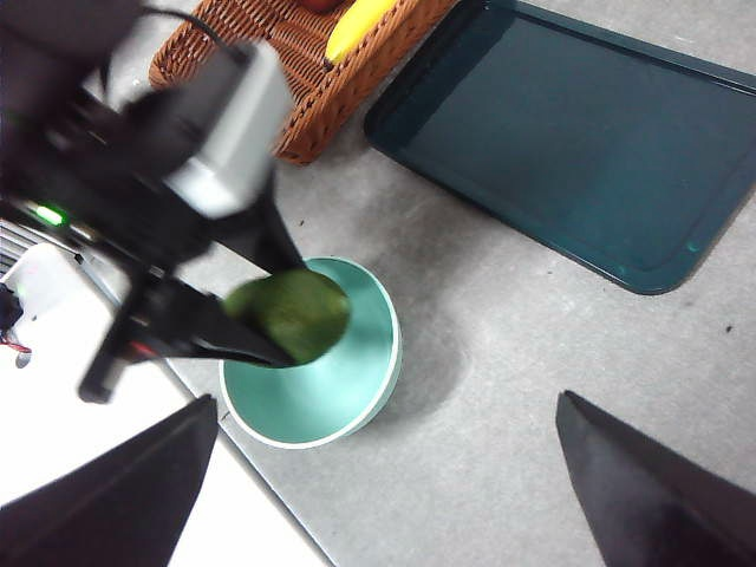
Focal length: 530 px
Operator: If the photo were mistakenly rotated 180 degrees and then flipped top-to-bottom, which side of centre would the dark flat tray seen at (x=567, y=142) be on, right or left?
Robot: left
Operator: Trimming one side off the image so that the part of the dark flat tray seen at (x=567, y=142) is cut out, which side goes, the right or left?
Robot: right
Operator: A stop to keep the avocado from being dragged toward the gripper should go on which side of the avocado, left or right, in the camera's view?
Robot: right
